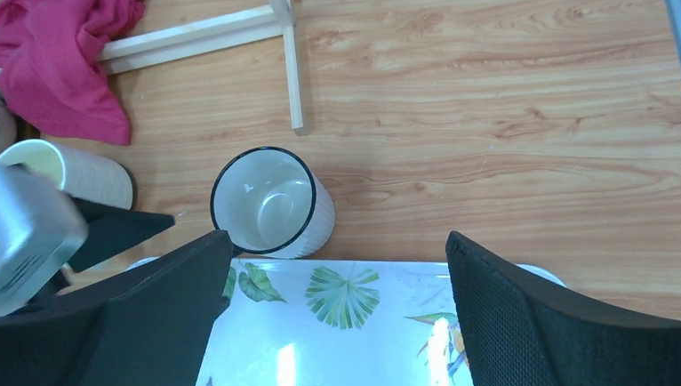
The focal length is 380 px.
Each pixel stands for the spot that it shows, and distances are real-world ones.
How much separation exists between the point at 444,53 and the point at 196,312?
38.5 centimetres

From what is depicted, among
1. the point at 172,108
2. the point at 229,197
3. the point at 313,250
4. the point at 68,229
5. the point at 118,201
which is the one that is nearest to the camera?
the point at 68,229

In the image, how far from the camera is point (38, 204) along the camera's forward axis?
0.481ft

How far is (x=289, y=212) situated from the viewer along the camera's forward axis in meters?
0.40

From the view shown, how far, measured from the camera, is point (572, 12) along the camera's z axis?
1.307 feet

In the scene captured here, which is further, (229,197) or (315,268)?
(315,268)

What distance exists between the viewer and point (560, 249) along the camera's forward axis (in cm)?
34.8

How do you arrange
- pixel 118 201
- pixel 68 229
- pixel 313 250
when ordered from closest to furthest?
pixel 68 229 → pixel 313 250 → pixel 118 201

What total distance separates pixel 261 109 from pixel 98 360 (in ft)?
1.27

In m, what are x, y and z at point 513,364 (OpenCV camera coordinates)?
(0.039, 0.039, 0.086)

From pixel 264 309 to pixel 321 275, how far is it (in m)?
0.07

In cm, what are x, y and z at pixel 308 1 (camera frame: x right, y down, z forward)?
(-4.0, -23.3, 46.2)

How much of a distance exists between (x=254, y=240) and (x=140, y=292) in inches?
10.51

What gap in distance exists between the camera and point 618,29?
1.264 feet

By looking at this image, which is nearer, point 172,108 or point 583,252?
point 583,252

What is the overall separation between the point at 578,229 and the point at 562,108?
0.12 metres

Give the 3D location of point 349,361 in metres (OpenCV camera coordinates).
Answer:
(0.009, 0.155, 0.352)

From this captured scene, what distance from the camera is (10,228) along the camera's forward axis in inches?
5.37

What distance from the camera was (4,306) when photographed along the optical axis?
0.16 metres

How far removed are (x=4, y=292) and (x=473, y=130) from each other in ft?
1.22

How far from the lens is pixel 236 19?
41.9 centimetres

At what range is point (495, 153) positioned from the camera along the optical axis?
379 millimetres
